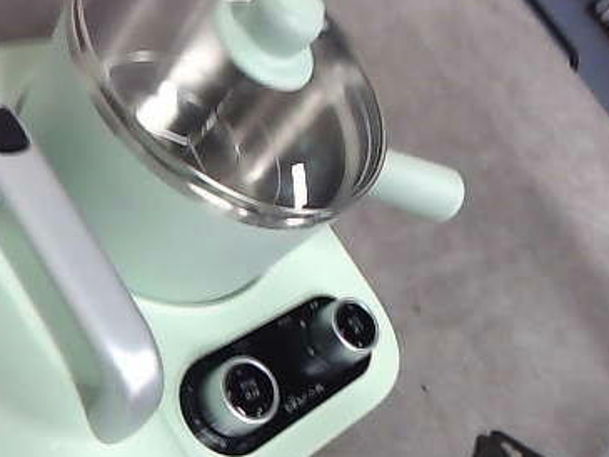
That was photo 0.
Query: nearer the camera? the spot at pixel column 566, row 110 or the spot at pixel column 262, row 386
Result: the spot at pixel column 262, row 386
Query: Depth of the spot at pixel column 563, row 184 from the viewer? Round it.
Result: 30 inches
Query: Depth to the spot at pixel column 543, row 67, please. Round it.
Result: 35 inches
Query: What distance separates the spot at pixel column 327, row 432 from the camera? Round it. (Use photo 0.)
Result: 15 inches
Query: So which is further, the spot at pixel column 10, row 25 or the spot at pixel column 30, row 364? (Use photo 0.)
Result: the spot at pixel column 10, row 25
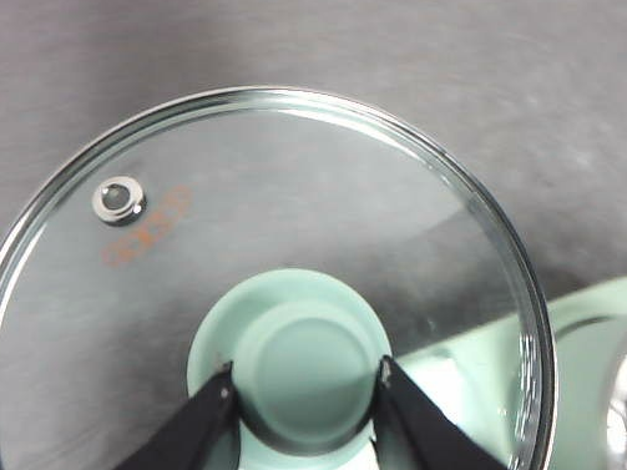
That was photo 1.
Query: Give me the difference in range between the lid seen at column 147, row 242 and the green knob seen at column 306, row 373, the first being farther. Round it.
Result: 11 inches
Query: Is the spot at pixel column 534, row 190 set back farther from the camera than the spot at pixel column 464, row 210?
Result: yes
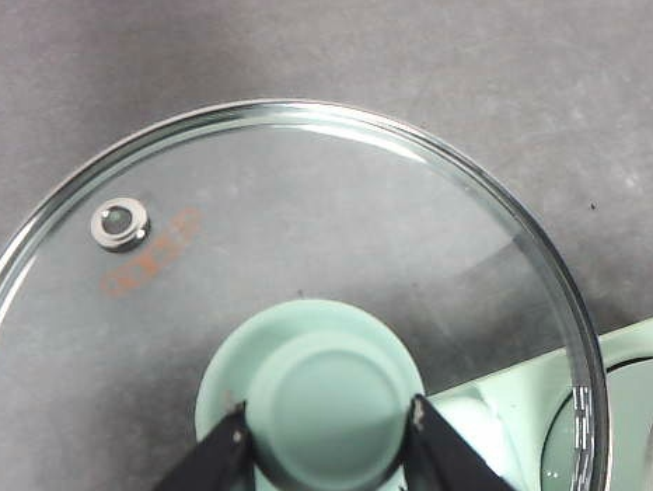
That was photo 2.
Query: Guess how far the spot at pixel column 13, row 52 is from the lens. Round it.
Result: 16 inches
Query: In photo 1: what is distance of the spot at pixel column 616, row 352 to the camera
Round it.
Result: 11 inches
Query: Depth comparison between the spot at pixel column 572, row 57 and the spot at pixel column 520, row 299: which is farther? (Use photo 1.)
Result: the spot at pixel column 572, row 57
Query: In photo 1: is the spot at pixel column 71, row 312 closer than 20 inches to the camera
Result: yes
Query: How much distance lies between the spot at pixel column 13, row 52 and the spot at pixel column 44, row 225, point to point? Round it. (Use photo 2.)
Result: 13 inches
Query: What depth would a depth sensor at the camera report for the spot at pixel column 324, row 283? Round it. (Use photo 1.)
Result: 5 inches
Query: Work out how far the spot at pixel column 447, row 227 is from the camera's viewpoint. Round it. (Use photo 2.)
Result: 17 inches
